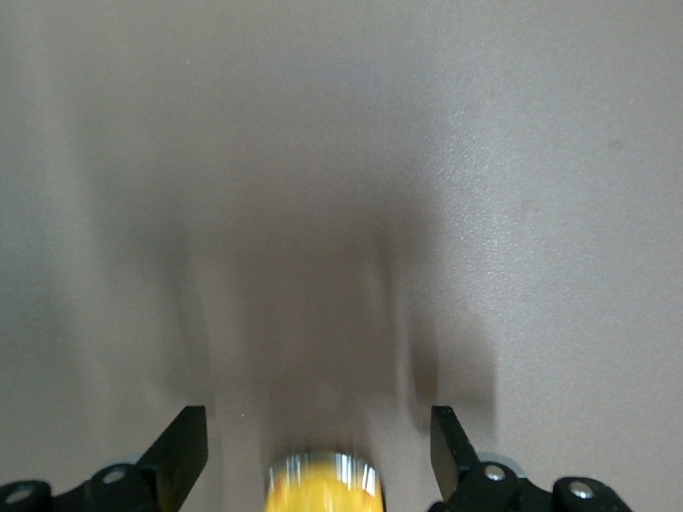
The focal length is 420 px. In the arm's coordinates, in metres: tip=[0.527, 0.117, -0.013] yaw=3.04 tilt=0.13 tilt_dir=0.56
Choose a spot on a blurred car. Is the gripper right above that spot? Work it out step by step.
Blurred car: at (322, 483)
Spot straight below the gripper: (318, 416)
Offset right in the picture ≈ 0.004 m
Offset up in the picture ≈ -0.016 m
Picture right, in the arm's axes = (cos(yaw), sin(yaw)) = (cos(3.04), sin(3.04)) = (-0.995, 0.101)
Picture up, in the arm's axes = (-sin(yaw), cos(yaw)) = (-0.101, -0.995)
Move = offset right × picture right + offset up × picture up = 0.004 × (-0.995, 0.101) + (-0.016) × (-0.101, -0.995) = (-0.002, 0.016) m
Target = tip + move = (0.527, 0.117) + (-0.002, 0.016) = (0.525, 0.133) m
Length of the move = √((-0.002)² + 0.016²) = 0.016 m
Lined up (within 0.02 m)? 0.016 < 0.02, so yes
